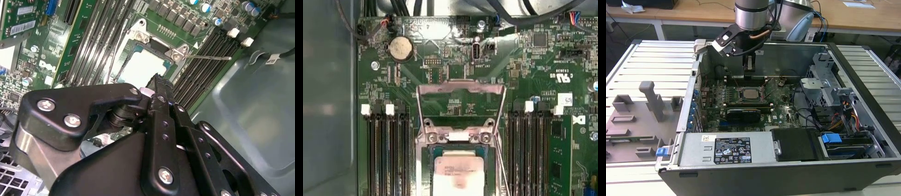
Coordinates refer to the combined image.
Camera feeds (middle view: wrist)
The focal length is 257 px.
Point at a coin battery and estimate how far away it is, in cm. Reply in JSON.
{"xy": [400, 47], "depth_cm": 22.1}
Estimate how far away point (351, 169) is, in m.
0.221
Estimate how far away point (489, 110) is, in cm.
22.6
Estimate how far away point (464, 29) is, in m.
0.226
